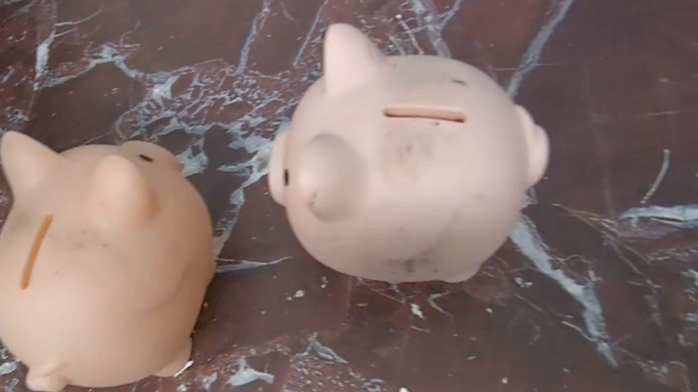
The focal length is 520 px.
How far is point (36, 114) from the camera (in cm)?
40.0
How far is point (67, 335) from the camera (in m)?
0.223
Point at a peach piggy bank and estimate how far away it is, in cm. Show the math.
Position in the image: (409, 159)
Edges: (293, 116), (515, 222)
Size in the image = sqrt((515 - 293)^2 + (222 - 116)^2) = 246 px
Real size ≈ 10.5 cm
Depth = focal length * real size / size in the image = 520 * 10.5 / 246 = 22.2 cm
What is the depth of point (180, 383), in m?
0.294
